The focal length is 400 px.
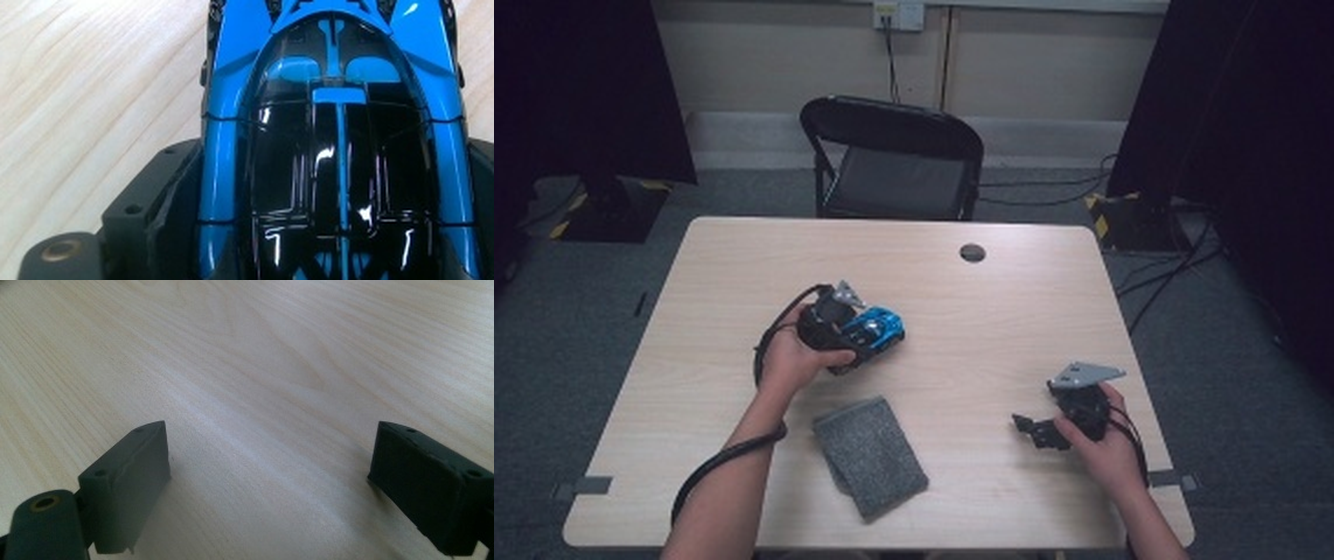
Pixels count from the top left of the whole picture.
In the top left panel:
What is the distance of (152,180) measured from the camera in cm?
7.6

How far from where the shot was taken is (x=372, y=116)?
7.7 centimetres

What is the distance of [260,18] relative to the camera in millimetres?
90

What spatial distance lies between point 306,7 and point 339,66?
0.017 metres

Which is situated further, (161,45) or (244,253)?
(161,45)

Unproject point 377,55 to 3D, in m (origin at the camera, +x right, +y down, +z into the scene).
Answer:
(0.028, -0.018, 0.083)

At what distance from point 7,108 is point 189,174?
0.117m

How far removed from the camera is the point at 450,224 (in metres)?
0.075

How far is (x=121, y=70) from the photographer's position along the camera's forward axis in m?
0.162

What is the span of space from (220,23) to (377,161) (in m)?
0.048

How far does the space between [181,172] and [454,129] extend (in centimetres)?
5.7

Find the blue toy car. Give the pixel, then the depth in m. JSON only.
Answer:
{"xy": [335, 158], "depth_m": 0.075}

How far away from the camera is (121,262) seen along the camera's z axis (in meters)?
0.066

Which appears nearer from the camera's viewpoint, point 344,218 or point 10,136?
point 344,218

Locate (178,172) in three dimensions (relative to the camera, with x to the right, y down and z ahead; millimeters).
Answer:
(-13, 6, 78)

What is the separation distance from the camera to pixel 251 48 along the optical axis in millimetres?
88

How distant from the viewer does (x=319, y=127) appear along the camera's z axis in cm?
7.7

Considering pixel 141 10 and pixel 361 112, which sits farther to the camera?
pixel 141 10
